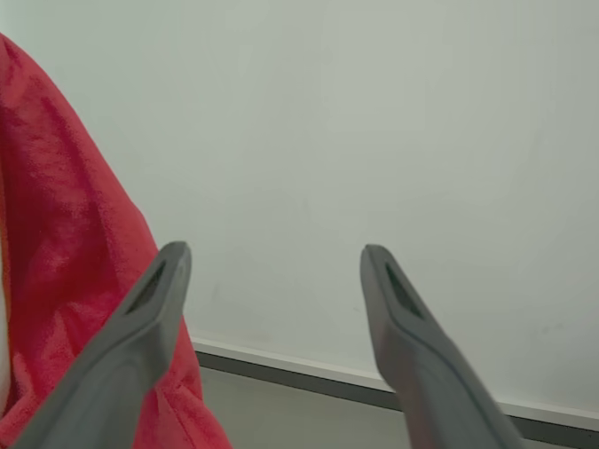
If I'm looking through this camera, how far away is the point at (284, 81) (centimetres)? 65.6 centimetres.
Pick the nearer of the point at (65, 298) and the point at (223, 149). The point at (65, 298).
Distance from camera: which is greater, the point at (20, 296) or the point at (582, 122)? The point at (582, 122).
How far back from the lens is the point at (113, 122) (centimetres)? 80.0 centimetres.
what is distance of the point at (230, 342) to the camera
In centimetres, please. 88.2 centimetres.
